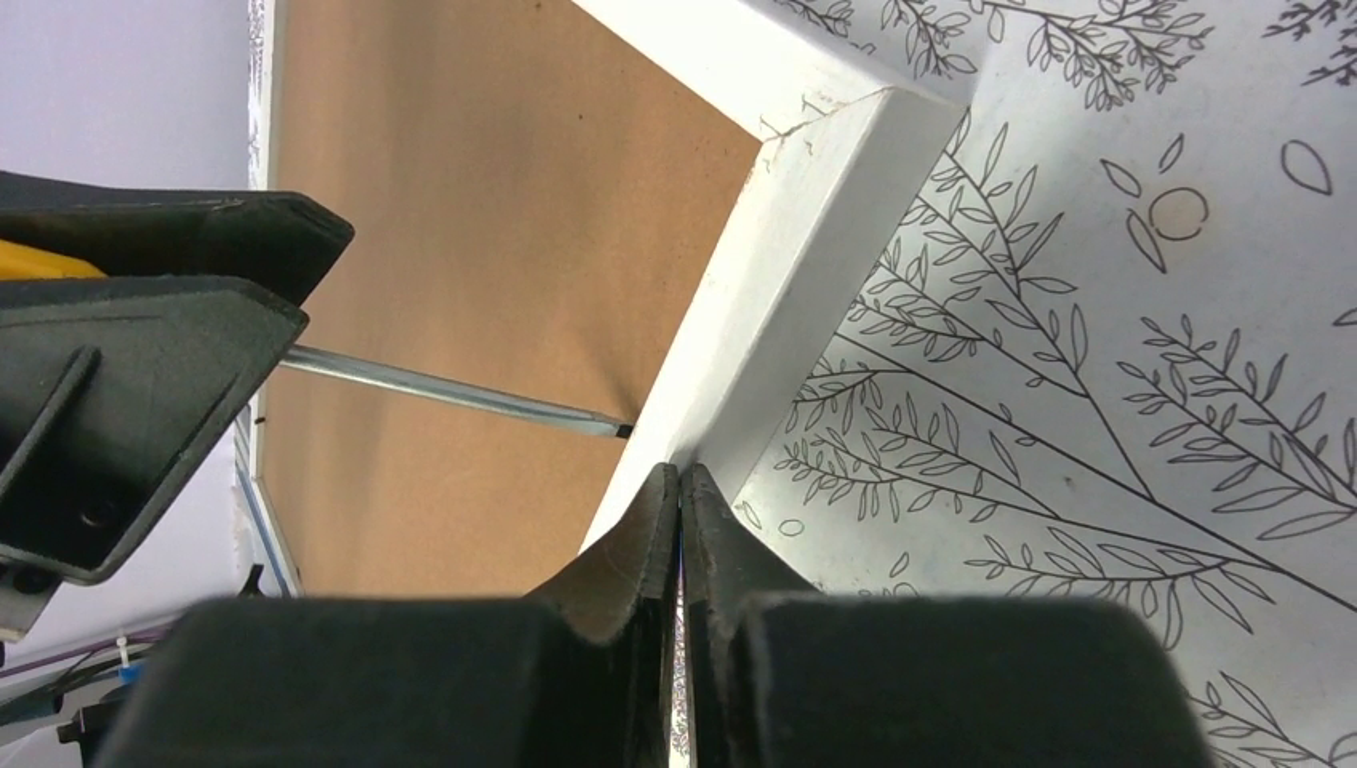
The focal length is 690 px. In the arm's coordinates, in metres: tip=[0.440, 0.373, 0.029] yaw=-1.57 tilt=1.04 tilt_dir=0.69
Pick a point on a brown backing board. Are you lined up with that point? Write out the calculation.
Brown backing board: pixel (530, 172)
Spot straight below the gripper: (750, 459)
Error right in the picture ~ -0.071 m
Error up in the picture ~ 0.073 m
Picture right, in the arm's axes = (cos(yaw), sin(yaw)) = (cos(-1.57), sin(-1.57)) = (0.001, -1.000)
Picture up, in the arm's axes = (-sin(yaw), cos(yaw)) = (1.000, 0.001)
Move = error right * picture right + error up * picture up = -0.071 * (0.001, -1.000) + 0.073 * (1.000, 0.001) = (0.073, 0.071) m
New position = tip + move = (0.440, 0.373) + (0.073, 0.071) = (0.513, 0.444) m
Distance to move = sqrt(0.073**2 + 0.071**2) = 0.102 m
Lined up (within 0.02 m)? 0.102 >= 0.02, so no
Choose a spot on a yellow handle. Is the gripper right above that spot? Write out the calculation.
Yellow handle: pixel (26, 263)
Spot straight below the gripper: (750, 459)
Error right in the picture ~ -0.067 m
Error up in the picture ~ 0.046 m
Picture right, in the arm's axes = (cos(yaw), sin(yaw)) = (cos(-1.57), sin(-1.57)) = (0.001, -1.000)
Picture up, in the arm's axes = (-sin(yaw), cos(yaw)) = (1.000, 0.001)
Move = error right * picture right + error up * picture up = -0.067 * (0.001, -1.000) + 0.046 * (1.000, 0.001) = (0.046, 0.067) m
New position = tip + move = (0.440, 0.373) + (0.046, 0.067) = (0.486, 0.440) m
Distance to move = sqrt(0.046**2 + 0.067**2) = 0.081 m
Lined up (within 0.02 m)? 0.081 >= 0.02, so no
